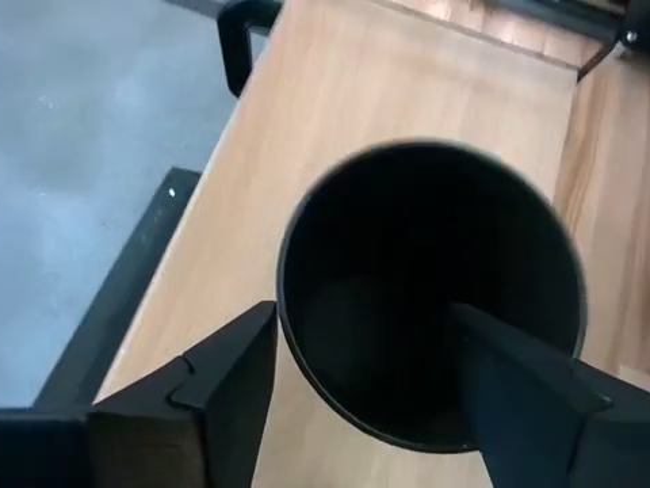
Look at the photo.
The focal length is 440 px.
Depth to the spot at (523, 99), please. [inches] 10.9
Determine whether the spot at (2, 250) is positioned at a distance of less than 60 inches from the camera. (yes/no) yes
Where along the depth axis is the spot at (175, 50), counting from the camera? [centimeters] 136.4
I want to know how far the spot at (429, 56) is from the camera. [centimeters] 27.8
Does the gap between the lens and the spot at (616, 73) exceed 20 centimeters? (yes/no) yes
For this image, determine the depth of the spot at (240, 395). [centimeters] 7.3
